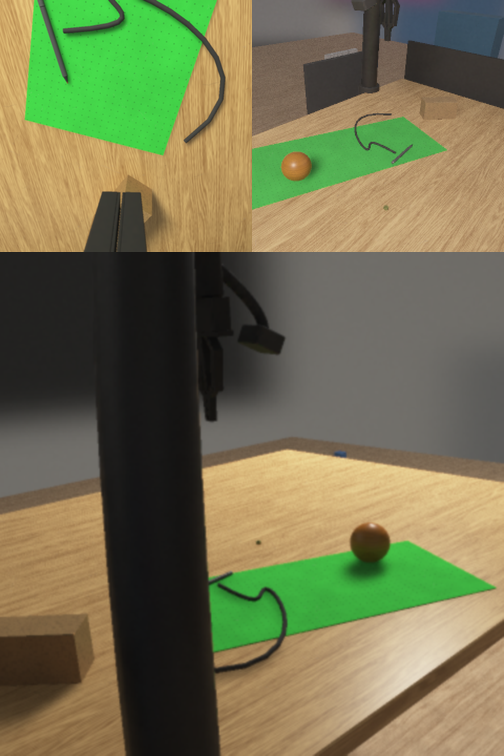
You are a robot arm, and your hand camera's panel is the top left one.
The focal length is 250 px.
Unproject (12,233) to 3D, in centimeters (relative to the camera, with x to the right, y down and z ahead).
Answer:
(-22.6, 21.4, 50.7)

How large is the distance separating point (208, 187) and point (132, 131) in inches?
6.38

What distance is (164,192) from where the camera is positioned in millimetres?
432

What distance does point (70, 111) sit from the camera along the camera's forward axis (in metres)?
0.39

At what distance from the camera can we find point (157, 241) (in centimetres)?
47.8

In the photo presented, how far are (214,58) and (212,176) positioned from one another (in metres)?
0.19

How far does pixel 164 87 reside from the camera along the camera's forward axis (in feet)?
1.17

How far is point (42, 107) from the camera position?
15.34 inches

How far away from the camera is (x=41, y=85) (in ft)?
1.23

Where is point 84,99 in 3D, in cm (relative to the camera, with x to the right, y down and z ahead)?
(-6.2, -4.0, 37.7)

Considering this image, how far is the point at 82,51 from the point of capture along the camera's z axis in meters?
0.35

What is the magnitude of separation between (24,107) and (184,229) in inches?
13.71

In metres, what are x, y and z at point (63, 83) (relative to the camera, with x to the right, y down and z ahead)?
(-0.091, -0.063, 0.371)

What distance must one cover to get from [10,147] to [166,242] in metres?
0.33

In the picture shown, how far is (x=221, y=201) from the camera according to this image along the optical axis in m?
0.43

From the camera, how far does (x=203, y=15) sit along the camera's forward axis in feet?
1.04
